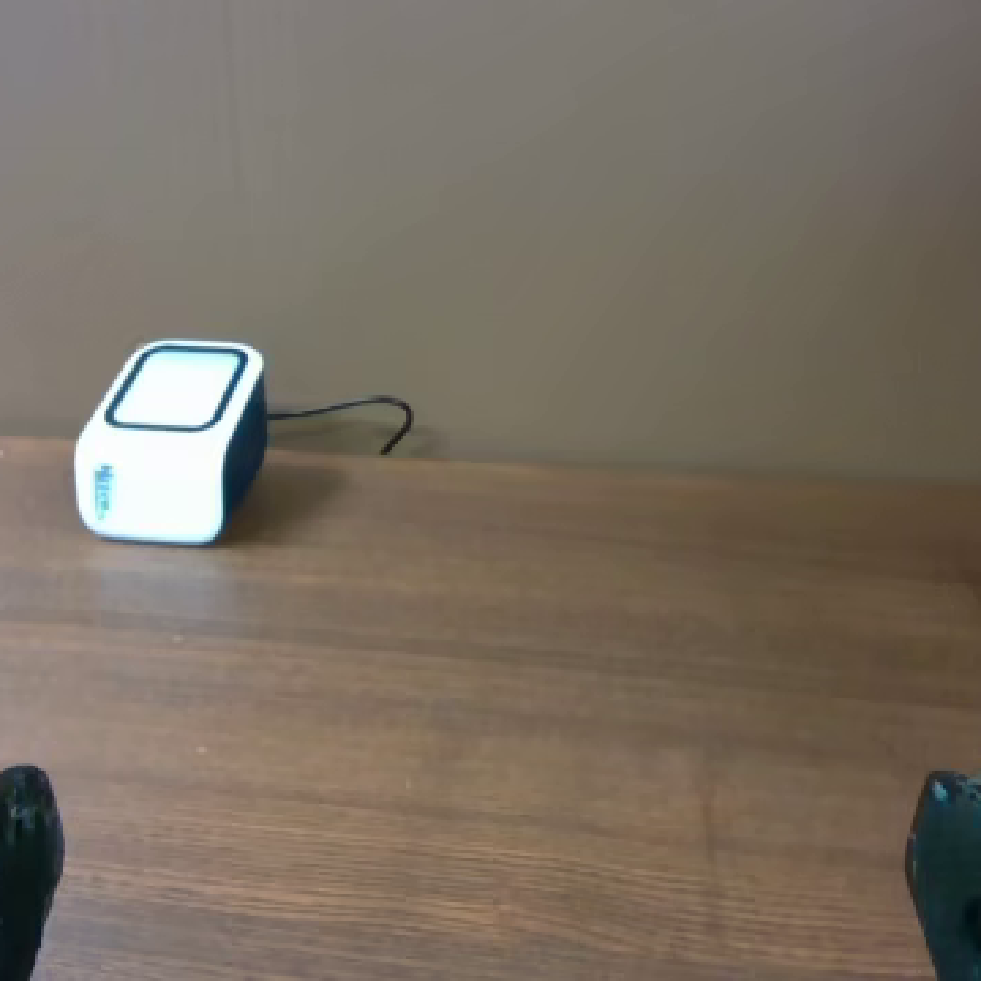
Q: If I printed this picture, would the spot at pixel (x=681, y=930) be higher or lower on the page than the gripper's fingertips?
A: Lower.
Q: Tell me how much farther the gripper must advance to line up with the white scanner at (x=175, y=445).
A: Approximately 0.389 metres.
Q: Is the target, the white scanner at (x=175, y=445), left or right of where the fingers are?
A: Left.
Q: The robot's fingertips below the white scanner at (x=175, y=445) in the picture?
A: Yes.
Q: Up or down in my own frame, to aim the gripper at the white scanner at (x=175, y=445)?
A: Down.
